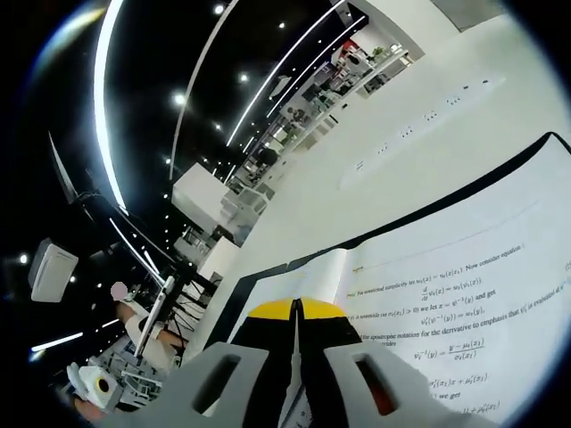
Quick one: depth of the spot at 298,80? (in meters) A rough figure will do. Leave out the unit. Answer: 4.41
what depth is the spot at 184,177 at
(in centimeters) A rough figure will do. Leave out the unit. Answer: 412
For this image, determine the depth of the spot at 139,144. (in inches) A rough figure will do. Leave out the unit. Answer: 91
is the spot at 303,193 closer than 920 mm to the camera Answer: Yep
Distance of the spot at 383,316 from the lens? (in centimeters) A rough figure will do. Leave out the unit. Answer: 8
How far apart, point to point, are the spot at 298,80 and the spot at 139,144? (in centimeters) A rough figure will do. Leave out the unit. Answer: 445
